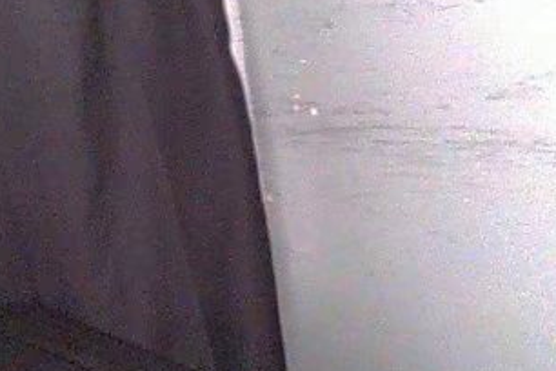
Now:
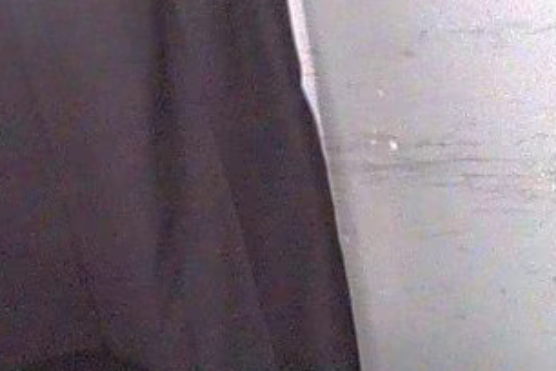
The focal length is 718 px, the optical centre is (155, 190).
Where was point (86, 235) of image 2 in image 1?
[19, 191]
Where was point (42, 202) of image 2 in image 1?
out of view
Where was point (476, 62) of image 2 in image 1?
[389, 35]
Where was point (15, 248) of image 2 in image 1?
out of view
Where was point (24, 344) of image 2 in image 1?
out of view
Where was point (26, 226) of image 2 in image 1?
out of view
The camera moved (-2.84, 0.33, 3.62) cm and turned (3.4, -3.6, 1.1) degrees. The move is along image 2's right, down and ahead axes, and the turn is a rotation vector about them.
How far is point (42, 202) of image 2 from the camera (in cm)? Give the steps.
In image 1: out of view, so can't triangulate
Depth ~ 81.4 cm
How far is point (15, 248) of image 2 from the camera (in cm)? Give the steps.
In image 1: out of view, so can't triangulate
Depth ~ 80.9 cm
